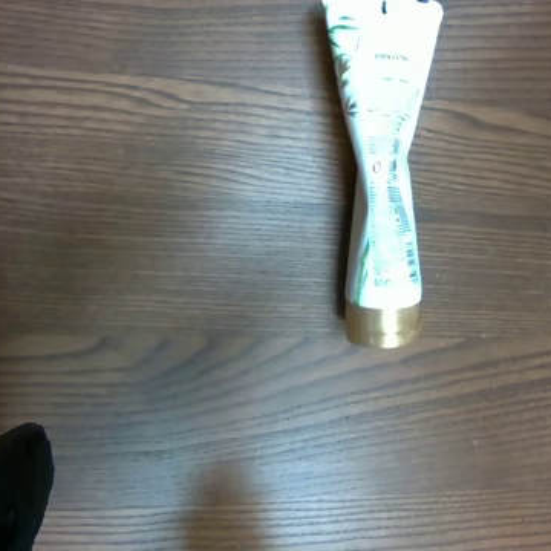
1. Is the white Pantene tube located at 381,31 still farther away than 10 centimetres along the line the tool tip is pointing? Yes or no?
yes
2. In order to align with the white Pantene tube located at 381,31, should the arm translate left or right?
right
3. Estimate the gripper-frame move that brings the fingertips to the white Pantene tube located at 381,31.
4.5 centimetres to the right, 7.4 centimetres up, 24.5 centimetres forward
